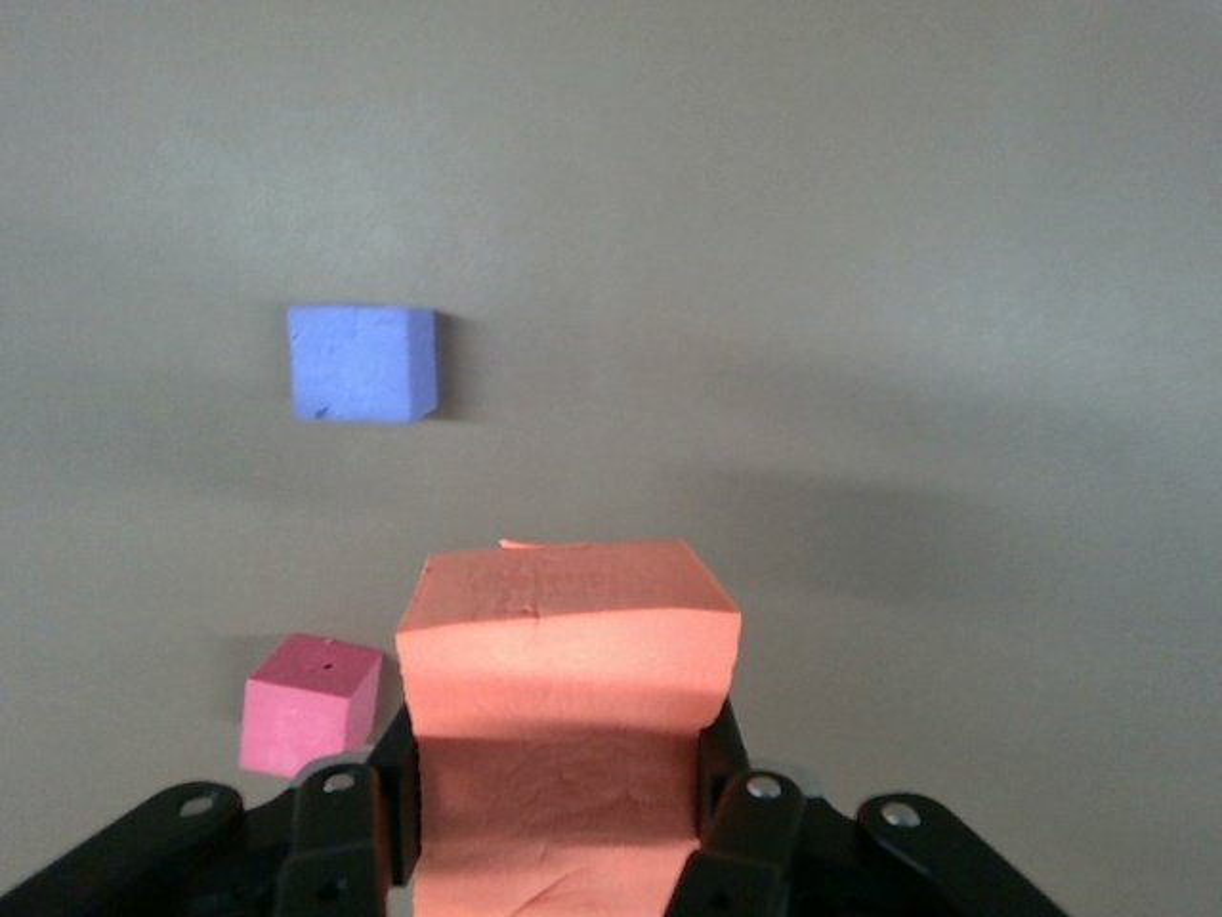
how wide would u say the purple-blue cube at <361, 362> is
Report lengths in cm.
~8 centimetres
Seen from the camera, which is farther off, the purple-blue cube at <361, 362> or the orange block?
the purple-blue cube
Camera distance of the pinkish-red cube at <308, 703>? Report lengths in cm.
~42 centimetres
